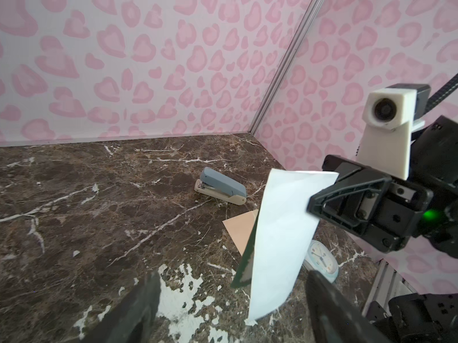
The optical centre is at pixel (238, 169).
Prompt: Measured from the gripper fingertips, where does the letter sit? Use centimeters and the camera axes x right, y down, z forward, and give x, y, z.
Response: (4.5, -0.1, 7.4)

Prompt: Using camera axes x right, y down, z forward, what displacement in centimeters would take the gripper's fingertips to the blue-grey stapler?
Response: (-2.9, 0.0, 44.8)

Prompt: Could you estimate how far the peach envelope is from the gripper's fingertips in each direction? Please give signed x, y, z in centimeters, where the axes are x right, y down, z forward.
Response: (2.5, 9.5, 42.3)

